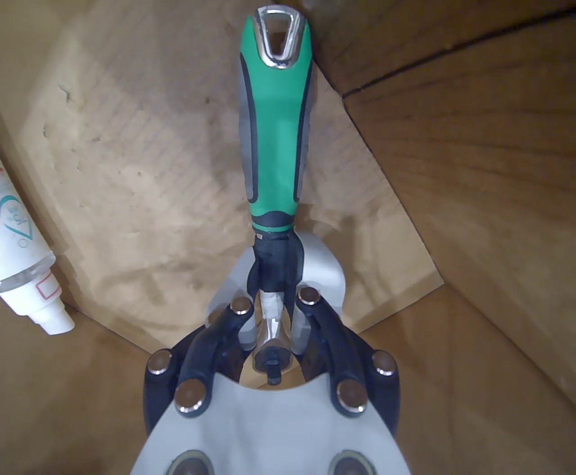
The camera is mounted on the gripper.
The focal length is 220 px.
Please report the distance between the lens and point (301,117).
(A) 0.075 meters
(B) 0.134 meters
A
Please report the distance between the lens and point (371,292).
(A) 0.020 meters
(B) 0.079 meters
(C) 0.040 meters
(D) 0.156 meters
D
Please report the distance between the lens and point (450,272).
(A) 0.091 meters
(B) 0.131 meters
B
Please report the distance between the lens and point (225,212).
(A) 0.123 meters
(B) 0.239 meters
A
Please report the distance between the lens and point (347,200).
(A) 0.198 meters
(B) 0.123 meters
B
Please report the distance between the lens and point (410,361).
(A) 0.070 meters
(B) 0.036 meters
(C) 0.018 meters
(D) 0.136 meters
D
